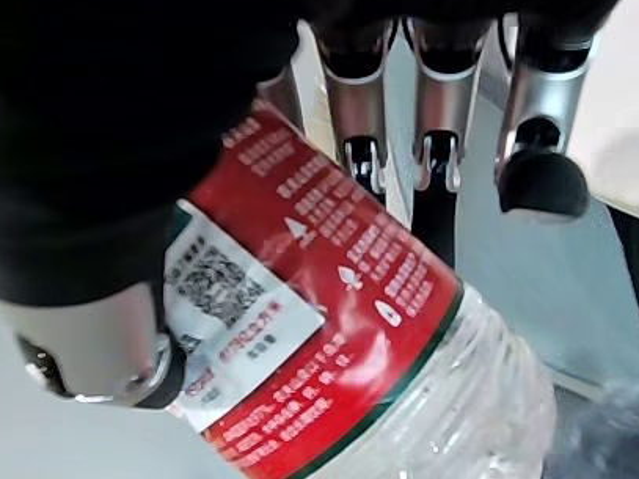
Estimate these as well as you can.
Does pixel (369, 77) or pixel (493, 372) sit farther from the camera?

Pixel (369, 77)

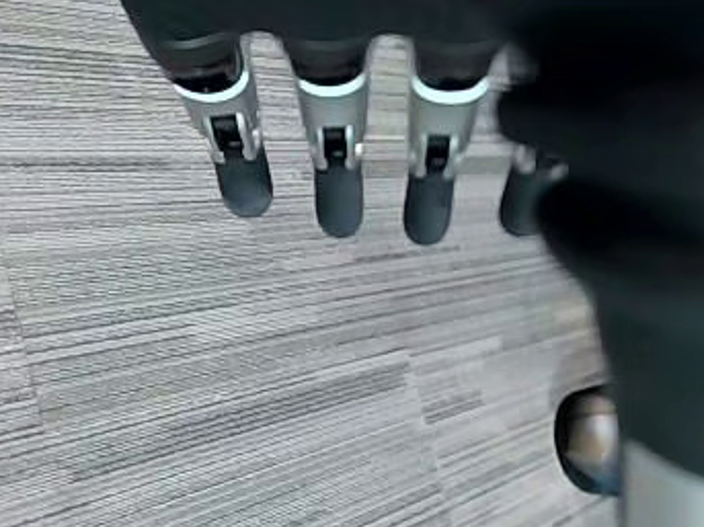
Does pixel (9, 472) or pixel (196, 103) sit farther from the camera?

Pixel (9, 472)

